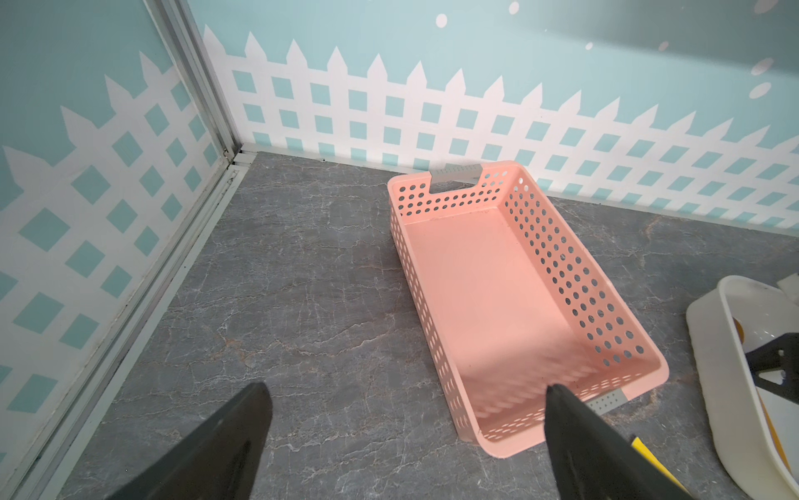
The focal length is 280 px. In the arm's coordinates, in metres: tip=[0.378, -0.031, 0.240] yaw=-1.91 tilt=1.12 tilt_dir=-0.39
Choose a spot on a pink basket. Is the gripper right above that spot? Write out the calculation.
Pink basket: pixel (528, 320)
Spot straight below the gripper: (375, 448)
Error right in the picture: about 0.193 m
Error up in the picture: about 0.129 m
Picture right, in the arm's axes = (cos(yaw), sin(yaw)) = (cos(-1.91), sin(-1.91)) = (-0.333, -0.943)
Picture up, in the arm's axes = (-sin(yaw), cos(yaw)) = (0.943, -0.333)
Move = error right * picture right + error up * picture up = 0.193 * (-0.333, -0.943) + 0.129 * (0.943, -0.333) = (0.057, -0.225) m
Goal = tip + move = (0.378, -0.031) + (0.057, -0.225) = (0.435, -0.256) m
Length of the move = sqrt(0.057^2 + (-0.225)^2) = 0.232 m
Lined up (within 0.02 m)? 0.232 >= 0.02, so no
